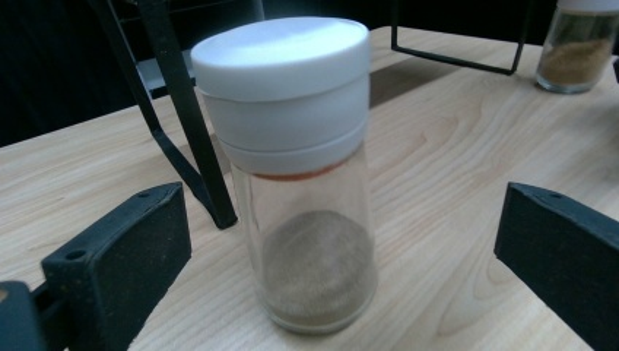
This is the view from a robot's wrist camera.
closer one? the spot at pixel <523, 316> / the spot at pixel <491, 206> spot at pixel <523, 316>
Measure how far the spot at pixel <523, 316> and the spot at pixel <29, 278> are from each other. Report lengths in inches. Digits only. 13.7
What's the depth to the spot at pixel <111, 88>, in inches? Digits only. 65.0
